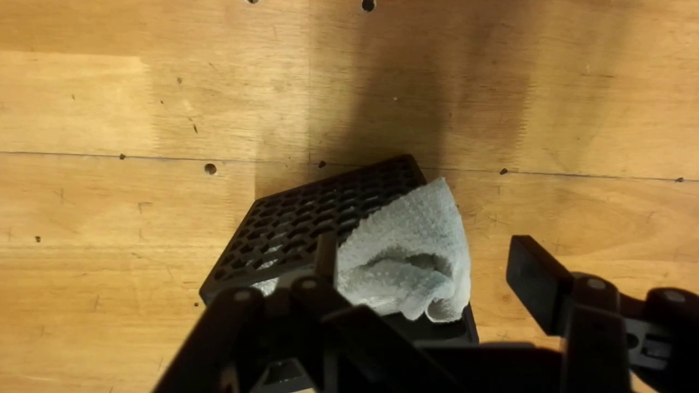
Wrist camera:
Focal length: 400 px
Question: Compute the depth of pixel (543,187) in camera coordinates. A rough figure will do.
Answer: 33 cm.

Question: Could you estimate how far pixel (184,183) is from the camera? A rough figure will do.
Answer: 33 cm.

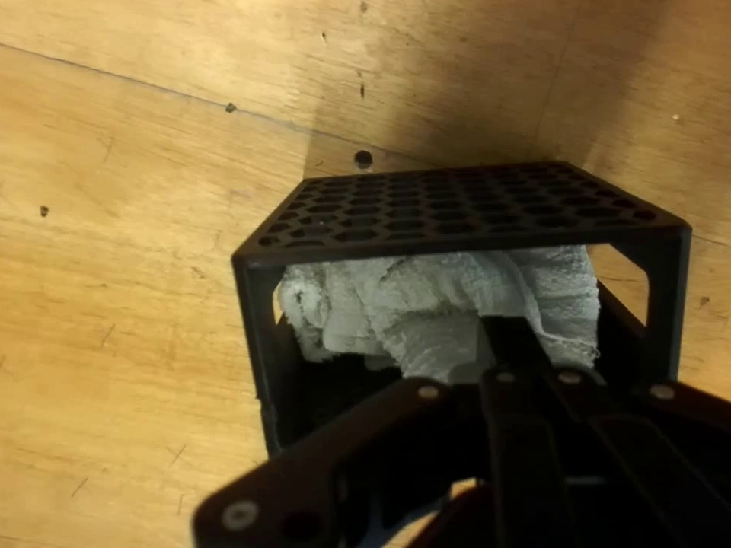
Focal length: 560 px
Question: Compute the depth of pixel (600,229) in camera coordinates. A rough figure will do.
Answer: 16 cm.

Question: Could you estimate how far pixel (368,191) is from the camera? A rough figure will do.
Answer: 24 cm.

